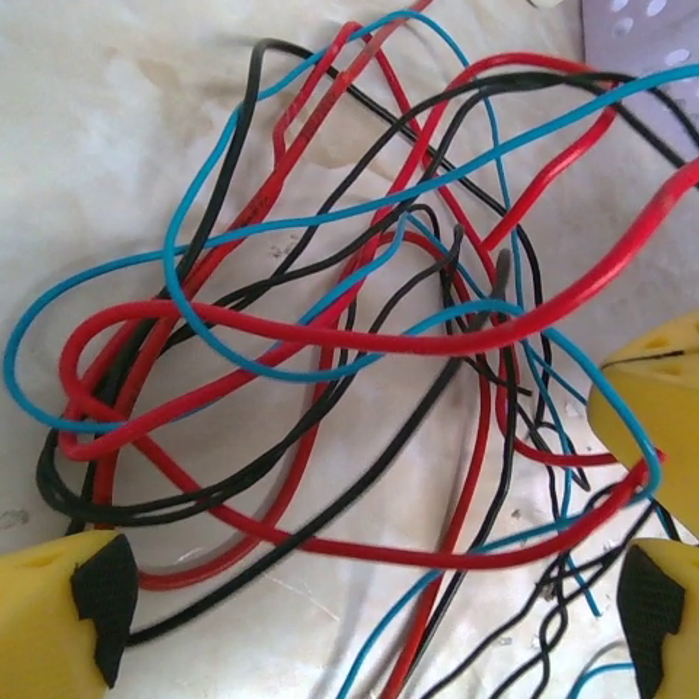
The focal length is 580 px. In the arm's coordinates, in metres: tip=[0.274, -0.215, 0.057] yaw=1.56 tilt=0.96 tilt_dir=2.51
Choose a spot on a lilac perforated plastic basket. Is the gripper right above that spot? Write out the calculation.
Lilac perforated plastic basket: pixel (638, 37)
Going straight down, the gripper lands at: (254, 550)
Gap right in the picture ≈ 0.150 m
Gap up in the picture ≈ 0.208 m
Picture right, in the arm's axes = (cos(yaw), sin(yaw)) = (cos(1.56), sin(1.56)) = (0.011, 1.000)
Picture up, in the arm's axes = (-sin(yaw), cos(yaw)) = (-1.000, 0.011)
Move = gap right * picture right + gap up * picture up = 0.150 * (0.011, 1.000) + 0.208 * (-1.000, 0.011) = (-0.206, 0.152) m
New position = tip + move = (0.274, -0.215) + (-0.206, 0.152) = (0.068, -0.063) m
Length of the move = sqrt((-0.206)^2 + 0.152^2) = 0.256 m
Lined up (within 0.02 m)? 0.256 >= 0.02, so no
